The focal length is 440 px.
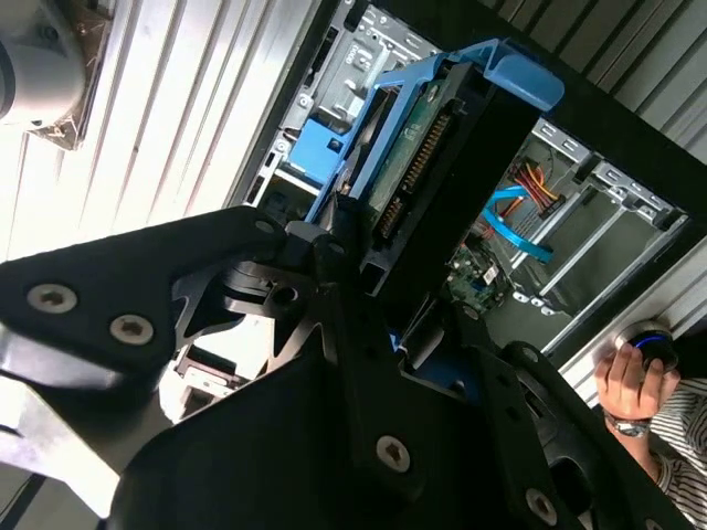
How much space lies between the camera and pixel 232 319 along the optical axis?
0.106 meters

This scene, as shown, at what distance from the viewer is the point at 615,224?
45.1cm

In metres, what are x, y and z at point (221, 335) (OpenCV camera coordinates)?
(-0.133, 0.074, 0.450)

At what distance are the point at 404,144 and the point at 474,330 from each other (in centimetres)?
6.4

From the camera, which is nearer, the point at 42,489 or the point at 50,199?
the point at 50,199

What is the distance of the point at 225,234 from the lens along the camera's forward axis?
101 millimetres

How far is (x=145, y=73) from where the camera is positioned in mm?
473

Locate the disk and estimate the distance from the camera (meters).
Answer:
(443,167), 0.114 meters

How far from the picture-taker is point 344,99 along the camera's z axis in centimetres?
32.7

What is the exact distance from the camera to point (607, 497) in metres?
0.084

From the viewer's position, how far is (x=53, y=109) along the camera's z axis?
0.455 meters

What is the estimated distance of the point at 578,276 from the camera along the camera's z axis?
1.562ft

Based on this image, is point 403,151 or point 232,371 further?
point 232,371

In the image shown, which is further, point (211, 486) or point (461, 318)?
point (461, 318)

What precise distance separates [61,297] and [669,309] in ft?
2.434

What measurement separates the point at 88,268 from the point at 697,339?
109.9 centimetres

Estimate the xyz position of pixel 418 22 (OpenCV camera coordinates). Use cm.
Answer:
(4.5, -16.1, 29.0)

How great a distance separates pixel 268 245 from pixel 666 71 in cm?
54.0
